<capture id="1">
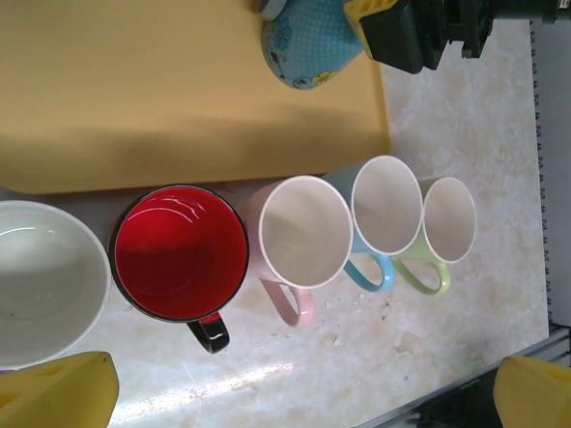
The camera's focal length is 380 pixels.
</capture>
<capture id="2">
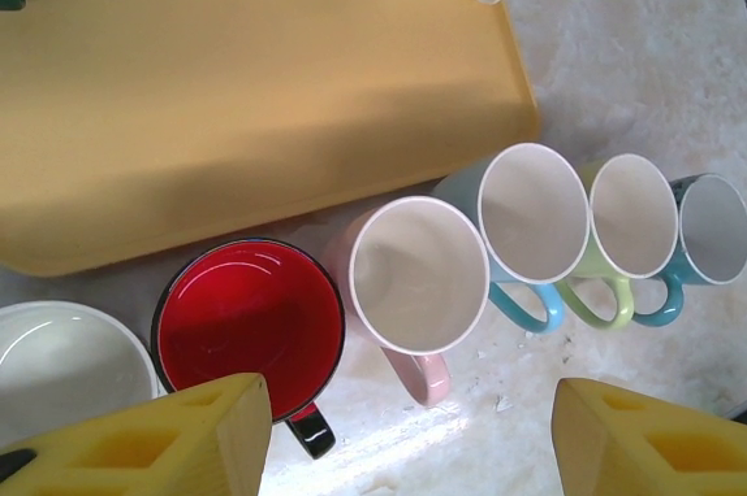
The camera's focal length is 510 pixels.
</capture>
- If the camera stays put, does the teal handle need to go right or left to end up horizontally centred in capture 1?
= left
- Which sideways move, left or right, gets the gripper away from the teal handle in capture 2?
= left
